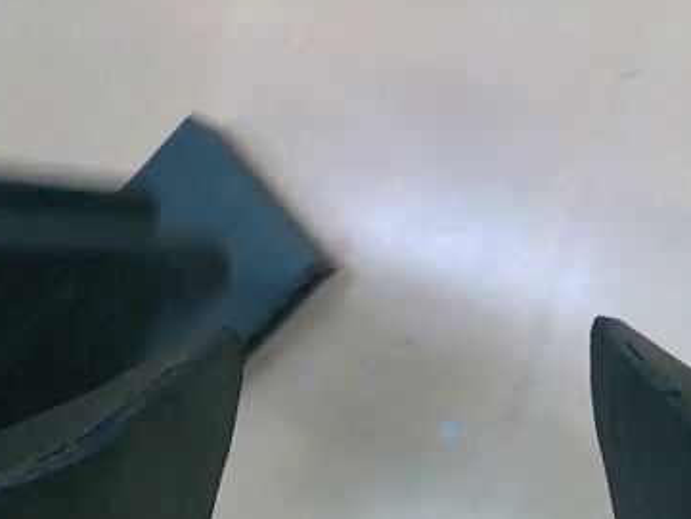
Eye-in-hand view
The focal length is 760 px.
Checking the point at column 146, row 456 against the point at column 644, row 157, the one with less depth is the point at column 146, row 456.
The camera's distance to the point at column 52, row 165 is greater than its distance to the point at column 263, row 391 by 2.6 inches.
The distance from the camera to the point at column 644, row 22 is 11.7 inches.
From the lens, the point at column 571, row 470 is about 11.4 inches away.
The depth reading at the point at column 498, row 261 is 12.2 inches.
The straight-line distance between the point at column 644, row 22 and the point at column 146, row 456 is 10.7 inches.
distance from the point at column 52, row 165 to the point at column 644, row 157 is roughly 11.7 inches
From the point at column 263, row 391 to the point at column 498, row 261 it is 4.8 inches.
